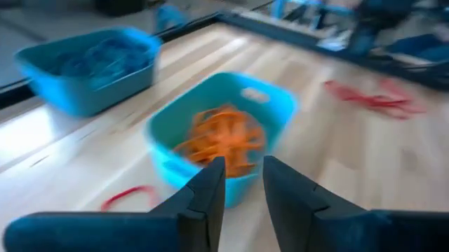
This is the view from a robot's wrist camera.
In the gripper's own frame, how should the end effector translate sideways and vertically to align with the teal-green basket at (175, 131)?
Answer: Left: 63 mm / down: 30 mm
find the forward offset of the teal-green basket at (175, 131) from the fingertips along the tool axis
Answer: About 127 mm
